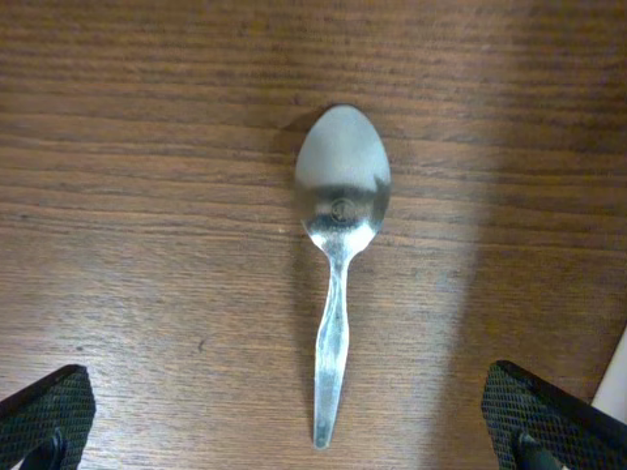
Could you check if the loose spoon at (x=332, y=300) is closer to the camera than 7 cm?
no
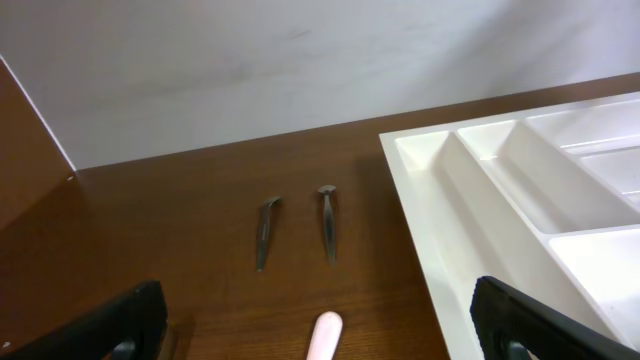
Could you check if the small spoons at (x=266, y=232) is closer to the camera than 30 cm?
no
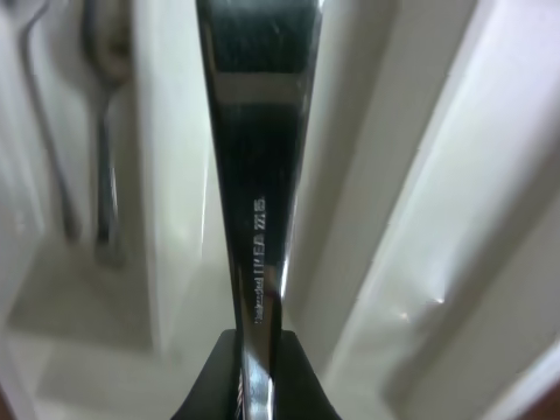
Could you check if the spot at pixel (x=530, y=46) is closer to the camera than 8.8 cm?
no
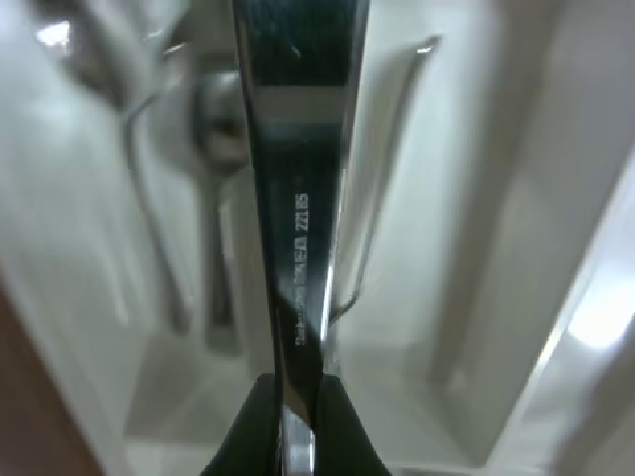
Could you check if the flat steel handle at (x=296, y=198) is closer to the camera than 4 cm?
no
